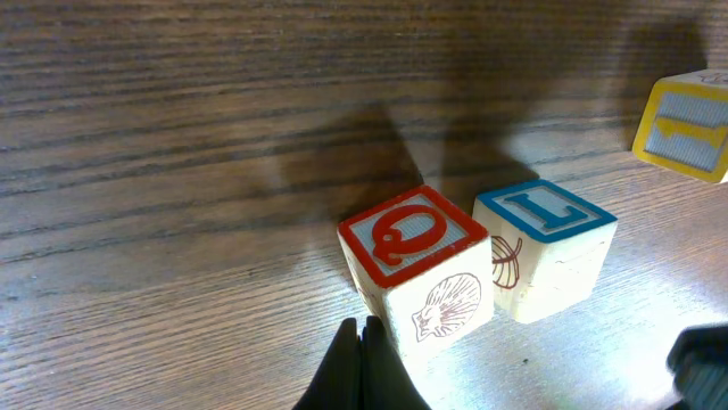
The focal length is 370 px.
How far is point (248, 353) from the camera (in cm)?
11.2
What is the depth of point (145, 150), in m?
0.076
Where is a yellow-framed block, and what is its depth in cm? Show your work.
Location: (688, 125)
Edge pixels: (679, 75), (679, 172)
Size in the image = 172 - 75 = 97 px
Physical size ≈ 3.4 cm
Distance from the camera = focal length * physical size / size in the image = 370 * 3.4 / 97 = 13.0 cm
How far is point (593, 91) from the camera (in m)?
0.122
